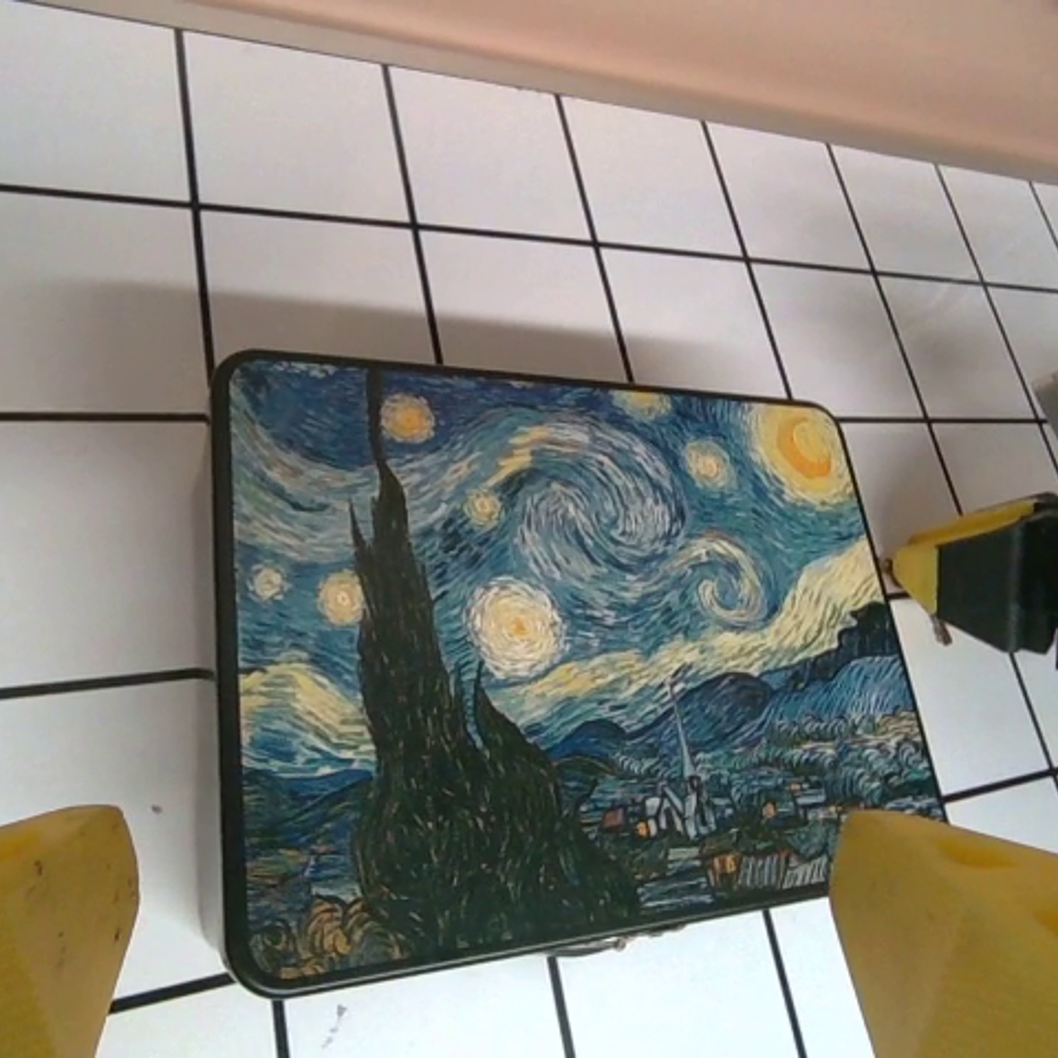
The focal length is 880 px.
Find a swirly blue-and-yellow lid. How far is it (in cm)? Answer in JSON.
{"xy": [545, 662], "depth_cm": 26.2}
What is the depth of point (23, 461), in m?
0.310
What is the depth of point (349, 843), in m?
0.224
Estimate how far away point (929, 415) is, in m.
0.504
